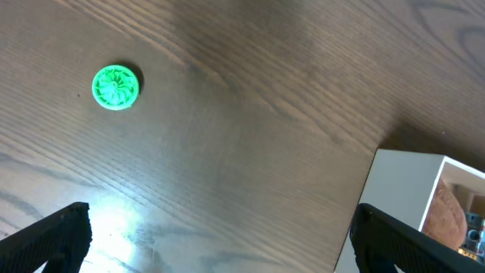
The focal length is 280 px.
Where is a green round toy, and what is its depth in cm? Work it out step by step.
Location: (115, 86)
Edge pixels: (92, 87), (139, 87)
Size in pixels = 139 − 92 = 47 px
Real size ≈ 5.3 cm
Depth = focal length × real size / size in pixels = 280 × 5.3 / 47 = 31.6 cm
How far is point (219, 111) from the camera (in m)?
0.360
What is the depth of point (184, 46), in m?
0.354
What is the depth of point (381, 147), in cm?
39.8
